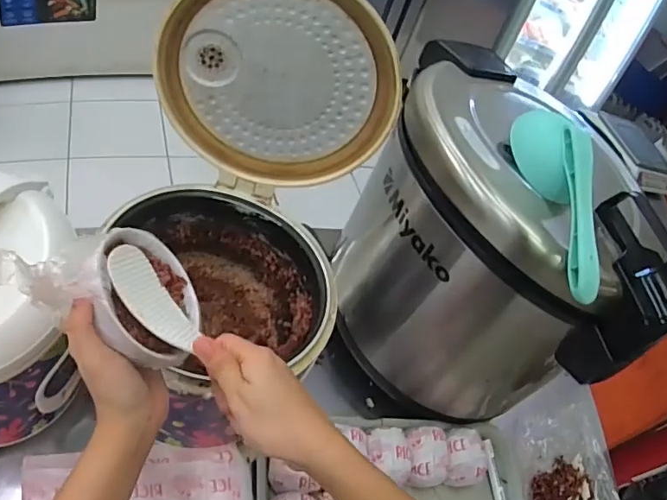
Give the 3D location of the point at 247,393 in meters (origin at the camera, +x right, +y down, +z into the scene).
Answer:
(-0.054, 0.091, 0.327)

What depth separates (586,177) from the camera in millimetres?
468

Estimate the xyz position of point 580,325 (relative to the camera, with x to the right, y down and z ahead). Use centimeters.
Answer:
(26.7, 6.3, 51.8)

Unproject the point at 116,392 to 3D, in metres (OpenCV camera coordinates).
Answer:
(-0.141, 0.093, 0.319)

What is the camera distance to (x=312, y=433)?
1.051 ft

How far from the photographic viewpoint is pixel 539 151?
504mm

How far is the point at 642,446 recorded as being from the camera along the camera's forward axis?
5.230 feet

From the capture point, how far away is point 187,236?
61.6cm

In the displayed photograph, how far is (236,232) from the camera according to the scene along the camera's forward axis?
622 millimetres

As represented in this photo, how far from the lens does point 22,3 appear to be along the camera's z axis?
1.810 m

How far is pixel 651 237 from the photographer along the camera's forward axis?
54.4 cm

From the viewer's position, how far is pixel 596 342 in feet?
1.689
